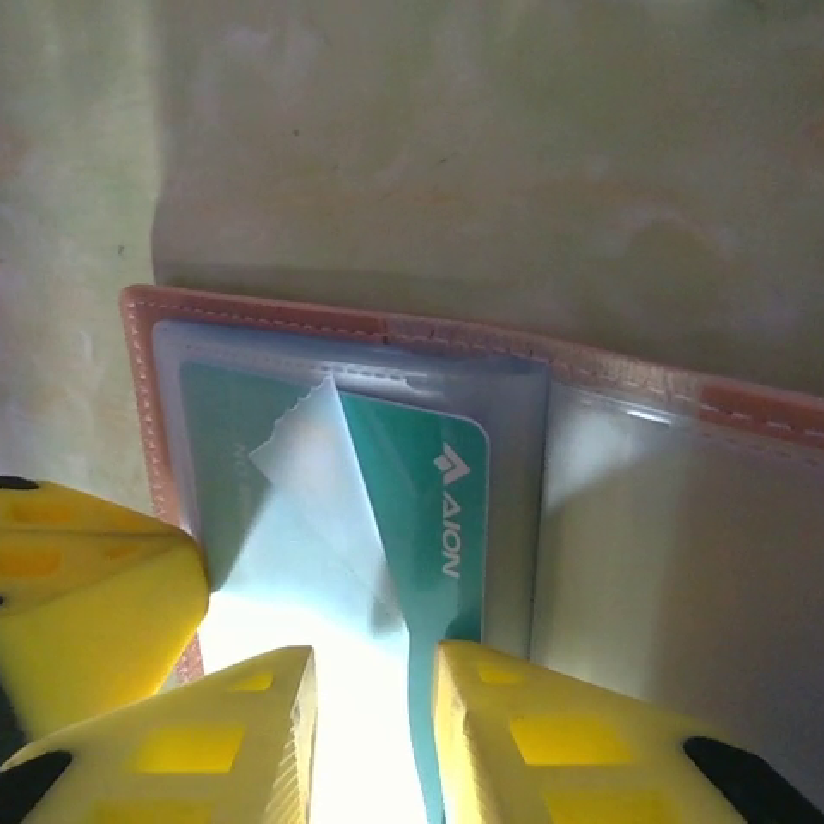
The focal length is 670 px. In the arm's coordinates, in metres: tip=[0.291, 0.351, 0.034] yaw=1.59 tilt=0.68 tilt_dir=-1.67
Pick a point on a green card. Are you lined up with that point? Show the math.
Green card: pixel (411, 466)
Where the gripper would land if lowered vertically: (405, 647)
Gap right in the picture ≈ 0.003 m
Gap up in the picture ≈ 0.030 m
Picture right, in the arm's axes = (cos(yaw), sin(yaw)) = (cos(1.59), sin(1.59)) = (-0.019, 1.000)
Picture up, in the arm's axes = (-sin(yaw), cos(yaw)) = (-1.000, -0.019)
Move = gap right * picture right + gap up * picture up = 0.003 * (-0.019, 1.000) + 0.030 * (-1.000, -0.019) = (-0.030, 0.002) m
New position = tip + move = (0.291, 0.351) + (-0.030, 0.002) = (0.261, 0.353) m
Distance to move = sqrt((-0.030)^2 + 0.002^2) = 0.030 m
Lined up (within 0.02 m)? 0.030 >= 0.02, so no
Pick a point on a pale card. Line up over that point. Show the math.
Pale card: pixel (308, 534)
Where the gripper would land if lowered vertically: (405, 647)
Gap right in the picture ≈ -0.016 m
Gap up in the picture ≈ 0.014 m
Picture right, in the arm's axes = (cos(yaw), sin(yaw)) = (cos(1.59), sin(1.59)) = (-0.019, 1.000)
Picture up, in the arm's axes = (-sin(yaw), cos(yaw)) = (-1.000, -0.019)
Move = gap right * picture right + gap up * picture up = -0.016 * (-0.019, 1.000) + 0.014 * (-1.000, -0.019) = (-0.014, -0.016) m
New position = tip + move = (0.291, 0.351) + (-0.014, -0.016) = (0.277, 0.335) m
Distance to move = sqrt((-0.014)^2 + (-0.016)^2) = 0.021 m
Already lined up (within 0.02 m)? 0.021 >= 0.02, so no
